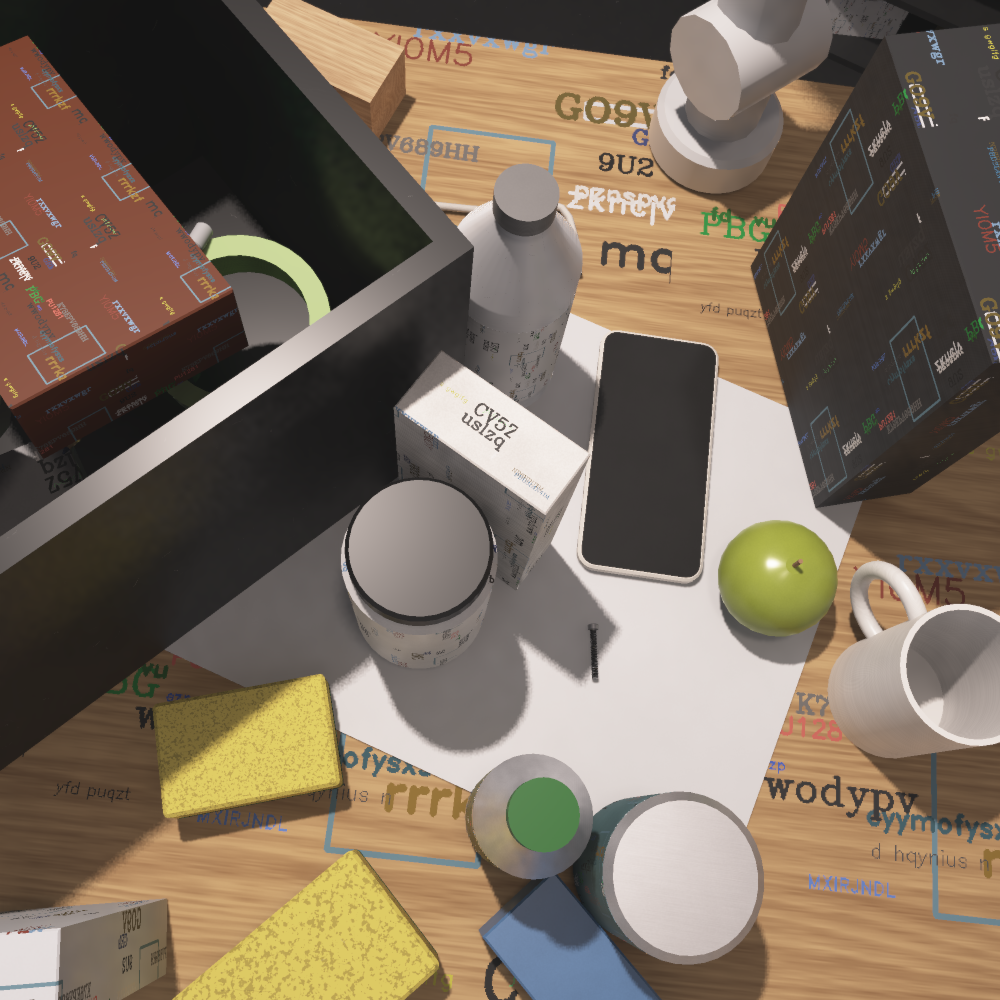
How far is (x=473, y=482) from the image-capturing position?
0.504m

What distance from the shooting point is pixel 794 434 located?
67.0 centimetres

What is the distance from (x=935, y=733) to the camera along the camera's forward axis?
52.6 centimetres

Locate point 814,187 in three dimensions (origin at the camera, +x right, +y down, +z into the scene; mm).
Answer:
(172, -171, 592)

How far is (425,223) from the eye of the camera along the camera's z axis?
447 mm

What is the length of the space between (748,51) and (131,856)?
0.553m

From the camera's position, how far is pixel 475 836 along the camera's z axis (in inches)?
19.54

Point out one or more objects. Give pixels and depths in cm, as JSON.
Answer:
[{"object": "box", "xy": [91, 269], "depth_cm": 43.5}, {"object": "bottle", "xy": [530, 816], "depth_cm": 44.8}]

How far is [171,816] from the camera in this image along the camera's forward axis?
0.553 m

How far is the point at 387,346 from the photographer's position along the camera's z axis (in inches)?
18.47

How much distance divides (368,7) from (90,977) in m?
1.489

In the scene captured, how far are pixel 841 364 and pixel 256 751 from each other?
0.376 m

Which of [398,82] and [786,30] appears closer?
[786,30]

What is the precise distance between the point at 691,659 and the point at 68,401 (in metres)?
0.370

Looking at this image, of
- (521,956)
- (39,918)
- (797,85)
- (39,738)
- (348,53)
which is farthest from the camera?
(797,85)

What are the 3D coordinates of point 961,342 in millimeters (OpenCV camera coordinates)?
(202, -69, 472)

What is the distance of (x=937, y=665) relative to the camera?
62.4cm

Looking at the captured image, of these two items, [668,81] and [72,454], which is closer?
[72,454]
